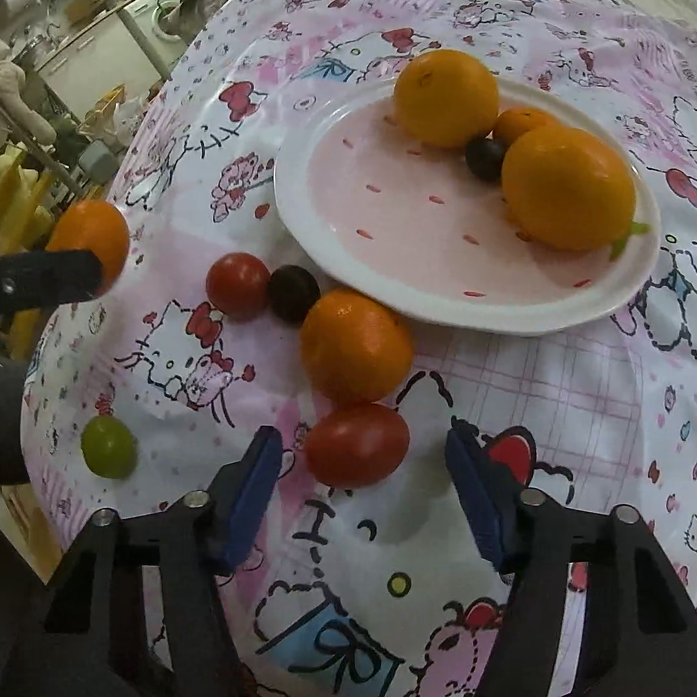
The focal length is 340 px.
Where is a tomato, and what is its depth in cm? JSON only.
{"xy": [356, 445], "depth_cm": 11.0}
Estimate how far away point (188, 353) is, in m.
0.153
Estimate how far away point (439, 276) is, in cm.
13.9
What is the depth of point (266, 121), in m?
0.193
